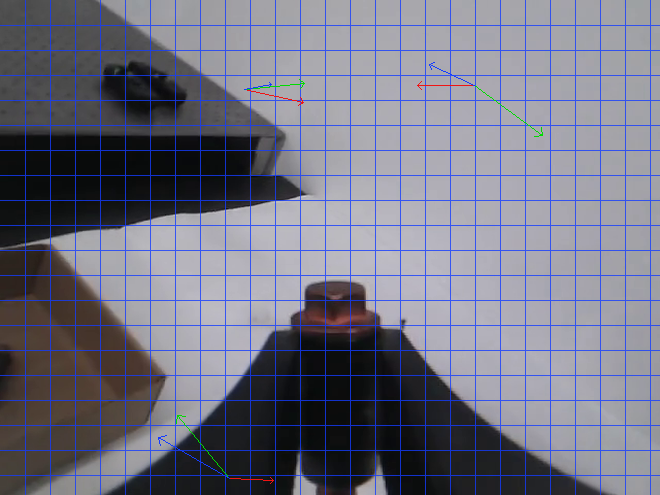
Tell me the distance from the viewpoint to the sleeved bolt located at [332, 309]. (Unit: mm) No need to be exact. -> 109 millimetres
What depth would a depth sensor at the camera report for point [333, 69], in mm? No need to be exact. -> 735 millimetres
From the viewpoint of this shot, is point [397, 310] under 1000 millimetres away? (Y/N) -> Y
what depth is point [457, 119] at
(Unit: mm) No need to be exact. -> 643 millimetres
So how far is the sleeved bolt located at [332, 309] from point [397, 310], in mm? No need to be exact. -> 514 millimetres
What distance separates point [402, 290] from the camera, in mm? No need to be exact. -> 656 millimetres
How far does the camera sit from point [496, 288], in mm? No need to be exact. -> 652 millimetres
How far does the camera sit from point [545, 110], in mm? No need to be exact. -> 583 millimetres
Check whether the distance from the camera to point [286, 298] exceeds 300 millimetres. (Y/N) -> Y
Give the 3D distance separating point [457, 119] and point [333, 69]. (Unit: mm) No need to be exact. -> 202 millimetres
